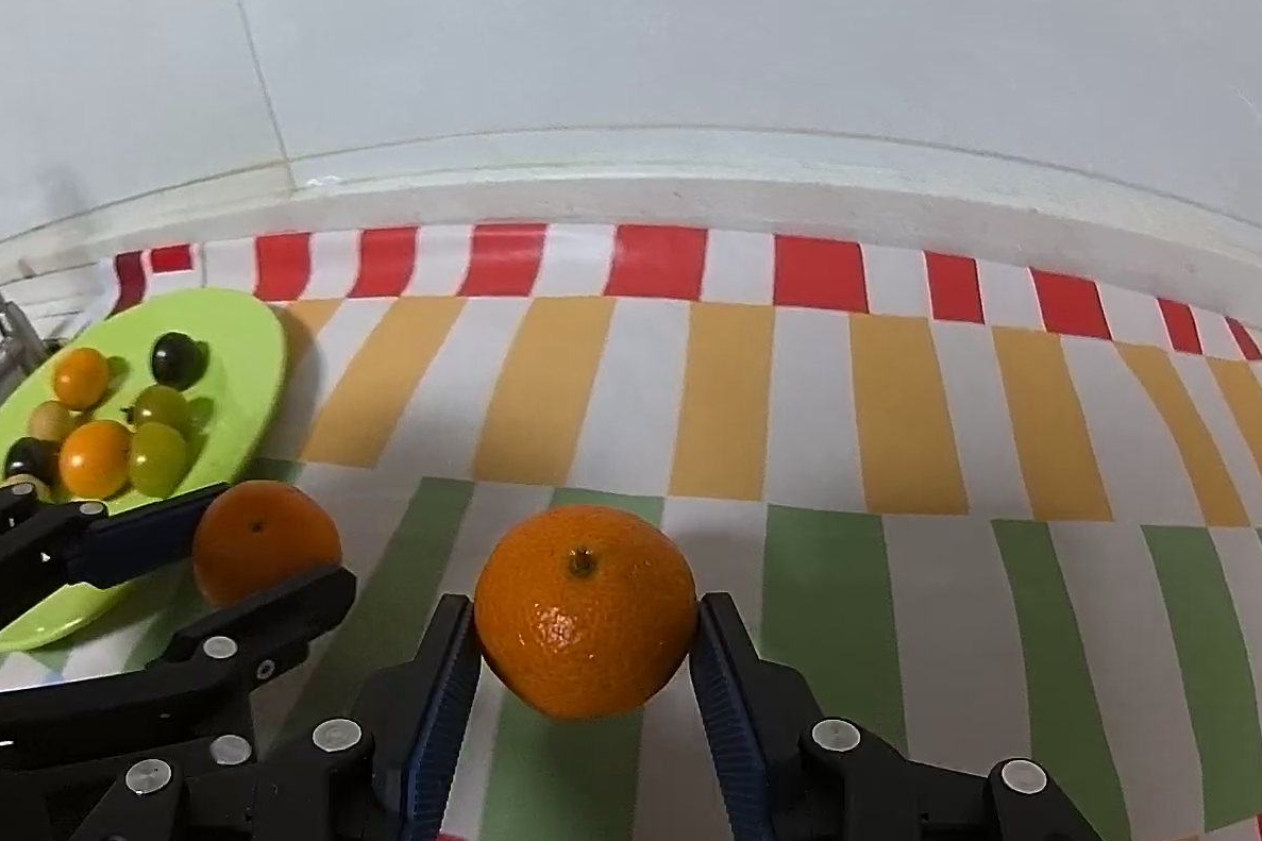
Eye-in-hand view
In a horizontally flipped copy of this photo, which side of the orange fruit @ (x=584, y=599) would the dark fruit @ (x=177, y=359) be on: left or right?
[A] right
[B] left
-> A
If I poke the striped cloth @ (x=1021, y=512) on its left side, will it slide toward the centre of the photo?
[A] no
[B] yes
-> A
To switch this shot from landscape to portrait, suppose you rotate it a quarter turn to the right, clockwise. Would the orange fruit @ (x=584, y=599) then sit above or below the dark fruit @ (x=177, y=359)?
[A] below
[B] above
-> A
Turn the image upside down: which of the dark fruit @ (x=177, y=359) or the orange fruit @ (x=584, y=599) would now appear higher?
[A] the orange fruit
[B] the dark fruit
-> A
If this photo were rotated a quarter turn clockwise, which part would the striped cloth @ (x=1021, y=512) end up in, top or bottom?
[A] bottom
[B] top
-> A
